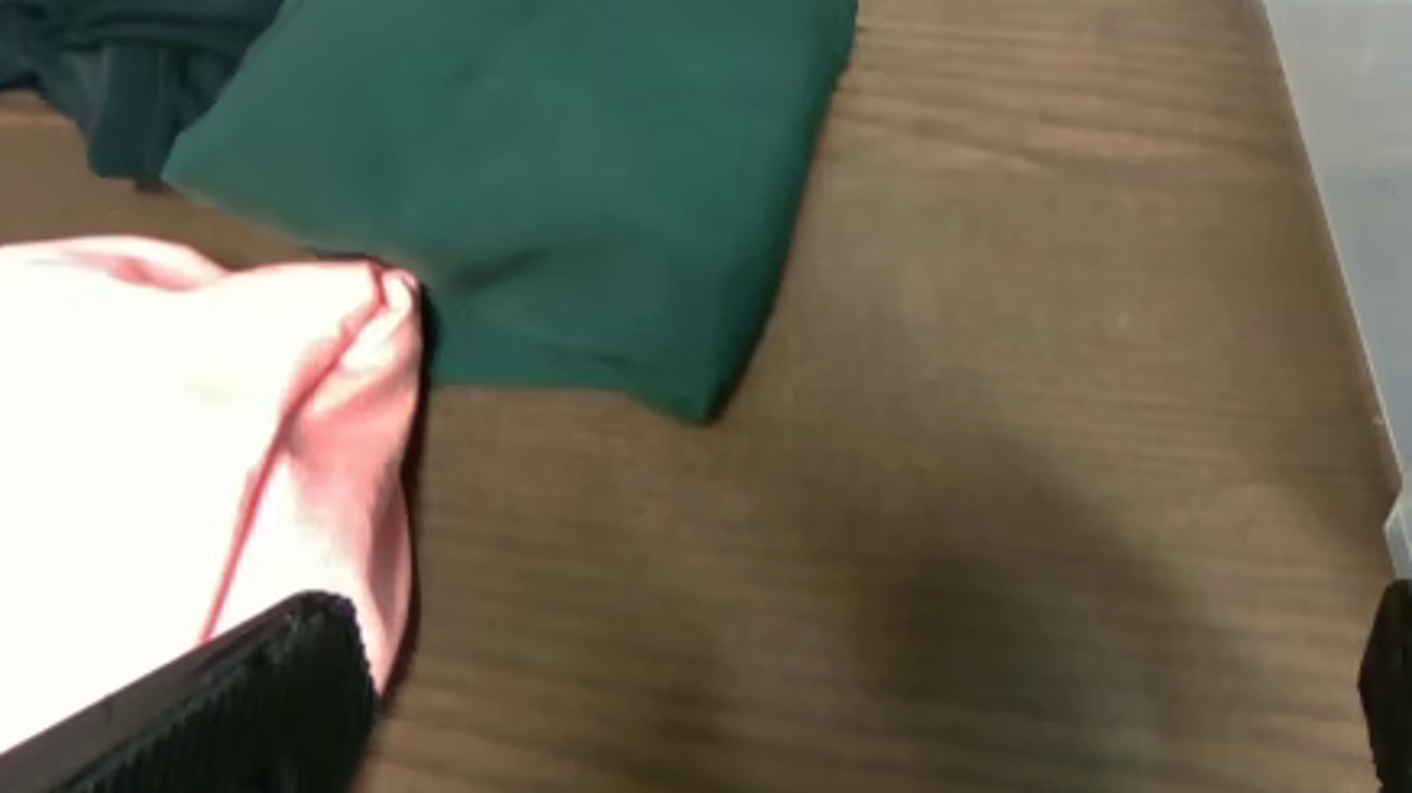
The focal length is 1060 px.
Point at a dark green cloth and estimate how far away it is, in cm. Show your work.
Position in the image: (519, 111)
Opposite edges: (290, 9), (798, 203)
Size in pixels = √((798 - 290)² + (203 - 9)²) = 544 px
Physical size ≈ 12.5 cm
Depth = focal length · physical size / size in pixels = 1060 · 12.5 / 544 = 24.4 cm
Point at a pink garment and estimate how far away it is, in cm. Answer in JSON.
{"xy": [102, 415], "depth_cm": 20.1}
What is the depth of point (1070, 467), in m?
0.25
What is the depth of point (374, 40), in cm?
22.9
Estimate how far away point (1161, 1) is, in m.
0.37
